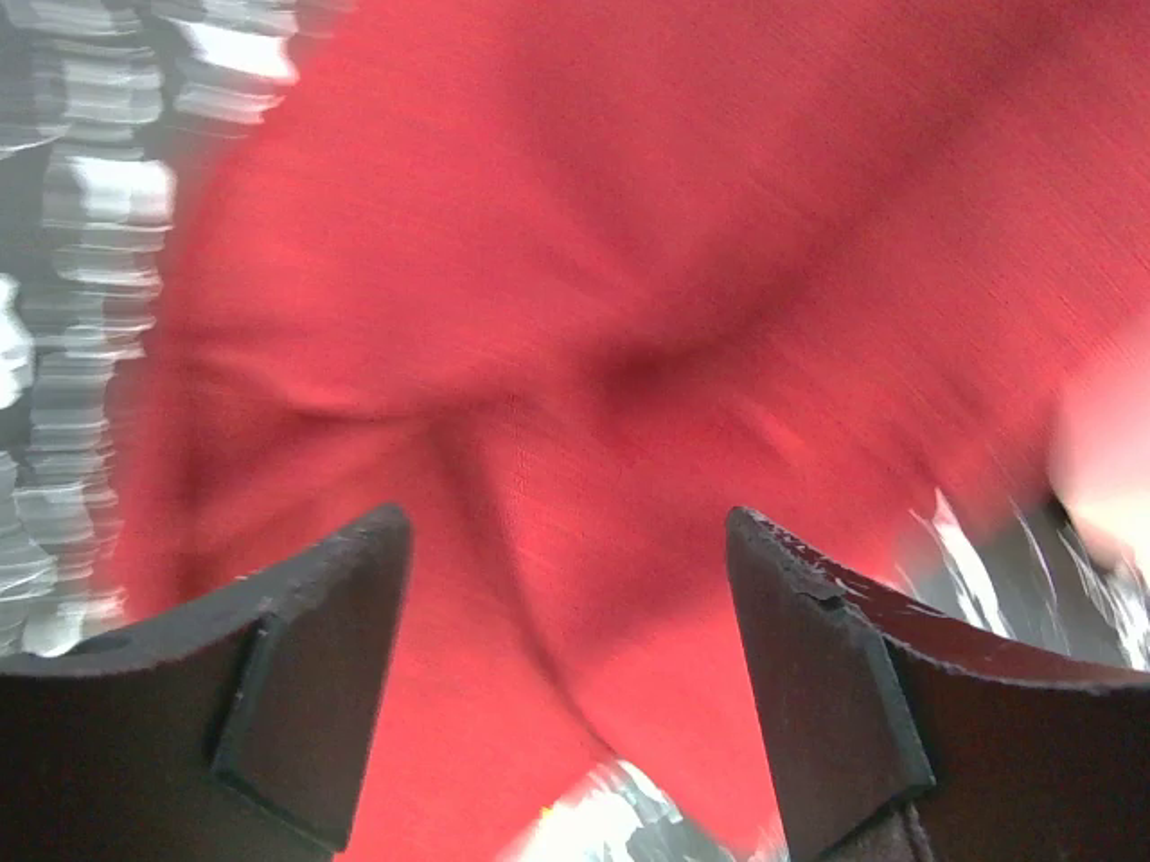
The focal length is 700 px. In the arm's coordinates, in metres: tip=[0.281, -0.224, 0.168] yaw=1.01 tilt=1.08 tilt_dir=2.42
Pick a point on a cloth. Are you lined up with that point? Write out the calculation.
Cloth: at (568, 279)
Spot straight below the gripper: (466, 550)
Offset right in the image ≈ 0.041 m
Offset up in the image ≈ 0.123 m
Image right, in the arm's axes = (cos(yaw), sin(yaw)) = (cos(1.01), sin(1.01)) = (0.532, 0.847)
Image up, in the arm's axes = (-sin(yaw), cos(yaw)) = (-0.847, 0.532)
Move = offset right × image right + offset up × image up = 0.041 × (0.532, 0.847) + 0.123 × (-0.847, 0.532) = (-0.082, 0.100) m
Goal = tip + move = (0.281, -0.224) + (-0.082, 0.100) = (0.199, -0.124) m
Length of the move = √((-0.082)² + 0.100²) = 0.129 m
Lined up (within 0.02 m)? 0.129 ≥ 0.02, so no
